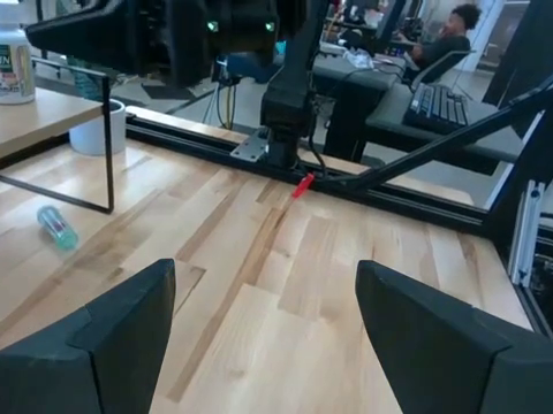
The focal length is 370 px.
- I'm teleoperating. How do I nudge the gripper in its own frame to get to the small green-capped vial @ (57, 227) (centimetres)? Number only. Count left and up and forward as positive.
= (21.7, -11.0, 30.3)
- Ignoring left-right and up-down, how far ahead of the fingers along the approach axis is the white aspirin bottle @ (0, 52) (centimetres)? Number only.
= 28.4
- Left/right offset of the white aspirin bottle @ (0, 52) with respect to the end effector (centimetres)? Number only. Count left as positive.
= 23.3
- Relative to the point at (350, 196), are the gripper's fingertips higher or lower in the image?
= Lower.
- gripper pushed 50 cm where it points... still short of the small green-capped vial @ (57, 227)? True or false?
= False.
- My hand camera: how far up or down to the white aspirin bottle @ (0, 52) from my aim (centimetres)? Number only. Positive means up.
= 7.7
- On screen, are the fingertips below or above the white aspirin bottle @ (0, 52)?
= Below.
